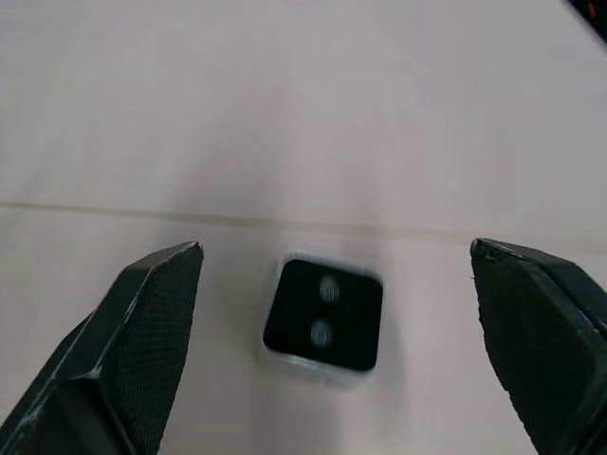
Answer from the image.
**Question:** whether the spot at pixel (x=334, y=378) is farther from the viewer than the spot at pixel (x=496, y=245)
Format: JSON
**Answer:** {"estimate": true}

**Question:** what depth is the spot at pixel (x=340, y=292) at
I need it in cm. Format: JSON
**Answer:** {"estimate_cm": 16.6}

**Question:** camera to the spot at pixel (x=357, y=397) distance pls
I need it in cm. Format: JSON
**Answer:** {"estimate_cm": 15.3}

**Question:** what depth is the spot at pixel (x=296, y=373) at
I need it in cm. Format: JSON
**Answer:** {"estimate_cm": 15.4}

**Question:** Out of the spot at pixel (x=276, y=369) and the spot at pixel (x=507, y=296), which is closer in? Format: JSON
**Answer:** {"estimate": "spot at pixel (x=507, y=296)"}

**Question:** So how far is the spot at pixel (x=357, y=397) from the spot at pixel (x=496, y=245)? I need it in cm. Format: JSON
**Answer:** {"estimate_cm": 9.6}

